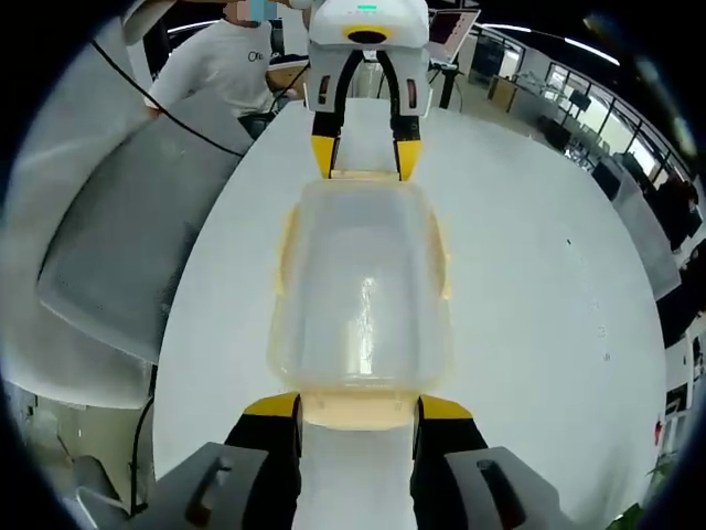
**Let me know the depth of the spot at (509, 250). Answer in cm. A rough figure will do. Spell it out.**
Twenty-five centimetres

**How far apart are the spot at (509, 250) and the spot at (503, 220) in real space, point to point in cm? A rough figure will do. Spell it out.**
Six centimetres

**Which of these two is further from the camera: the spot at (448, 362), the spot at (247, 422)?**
The spot at (448, 362)

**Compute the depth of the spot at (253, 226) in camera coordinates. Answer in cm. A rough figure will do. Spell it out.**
Twenty-six centimetres

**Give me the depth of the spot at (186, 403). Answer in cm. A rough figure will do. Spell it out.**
Sixteen centimetres

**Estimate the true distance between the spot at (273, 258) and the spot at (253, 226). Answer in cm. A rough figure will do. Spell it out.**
Six centimetres

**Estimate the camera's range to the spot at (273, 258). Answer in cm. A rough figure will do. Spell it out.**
Twenty-four centimetres

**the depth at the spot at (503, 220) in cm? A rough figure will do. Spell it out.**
Twenty-eight centimetres

